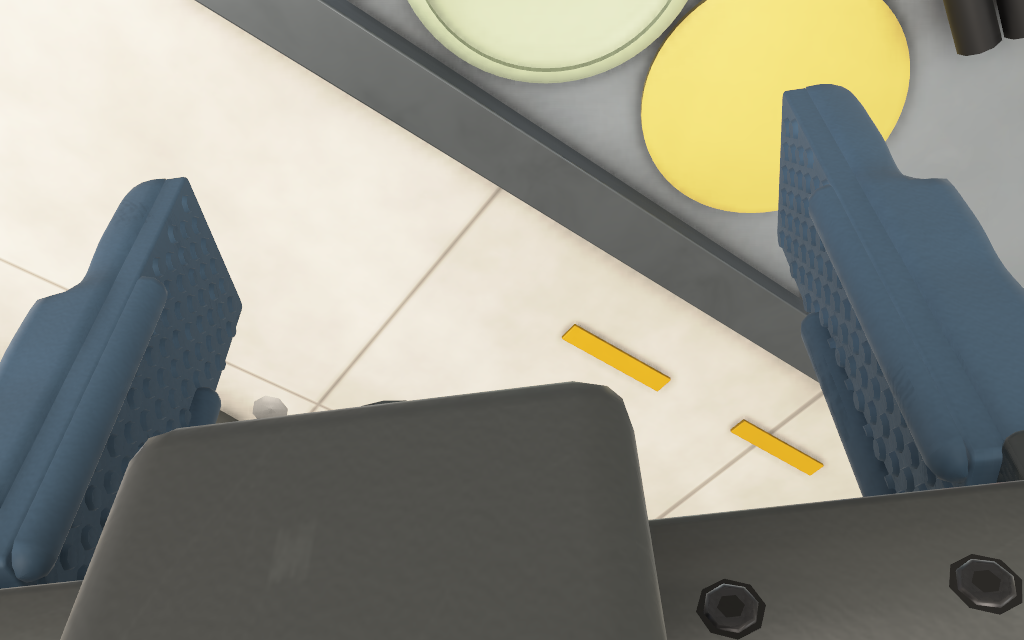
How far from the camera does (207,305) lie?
15.4cm

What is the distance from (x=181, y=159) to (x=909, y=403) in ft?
2.403

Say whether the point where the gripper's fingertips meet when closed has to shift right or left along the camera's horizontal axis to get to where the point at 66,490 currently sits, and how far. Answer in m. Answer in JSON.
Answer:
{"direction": "left", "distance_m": 0.046}

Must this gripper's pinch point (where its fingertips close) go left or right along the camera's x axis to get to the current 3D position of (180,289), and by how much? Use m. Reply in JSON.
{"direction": "left", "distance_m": 0.047}

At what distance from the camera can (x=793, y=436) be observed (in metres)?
0.973

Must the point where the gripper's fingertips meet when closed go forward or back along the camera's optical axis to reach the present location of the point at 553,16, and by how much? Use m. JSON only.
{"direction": "forward", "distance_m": 0.489}

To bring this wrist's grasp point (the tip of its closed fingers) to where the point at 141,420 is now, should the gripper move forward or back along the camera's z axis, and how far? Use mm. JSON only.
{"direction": "back", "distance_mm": 31}

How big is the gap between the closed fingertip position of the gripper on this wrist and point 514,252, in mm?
658

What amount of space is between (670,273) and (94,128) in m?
0.470

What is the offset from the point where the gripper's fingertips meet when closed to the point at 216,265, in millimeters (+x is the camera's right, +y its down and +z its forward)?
(-46, 10, 1)

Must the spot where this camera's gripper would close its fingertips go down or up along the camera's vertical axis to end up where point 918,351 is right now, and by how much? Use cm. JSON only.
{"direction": "down", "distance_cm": 2.2}

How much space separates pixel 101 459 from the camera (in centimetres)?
11.4

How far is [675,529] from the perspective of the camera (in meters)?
0.073

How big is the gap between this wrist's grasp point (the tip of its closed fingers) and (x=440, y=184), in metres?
0.620

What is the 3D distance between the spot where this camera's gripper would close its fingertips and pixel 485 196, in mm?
625

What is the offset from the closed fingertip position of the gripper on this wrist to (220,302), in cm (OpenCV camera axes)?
(-4.6, 1.6, 0.2)

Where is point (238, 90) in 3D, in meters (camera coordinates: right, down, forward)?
(-0.207, -0.174, 0.710)

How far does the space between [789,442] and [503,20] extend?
1.824 feet

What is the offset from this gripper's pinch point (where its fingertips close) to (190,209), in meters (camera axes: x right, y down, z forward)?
(-0.048, 0.001, -0.007)

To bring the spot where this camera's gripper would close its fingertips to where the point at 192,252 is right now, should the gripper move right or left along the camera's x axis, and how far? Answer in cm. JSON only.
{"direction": "left", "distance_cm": 4.7}
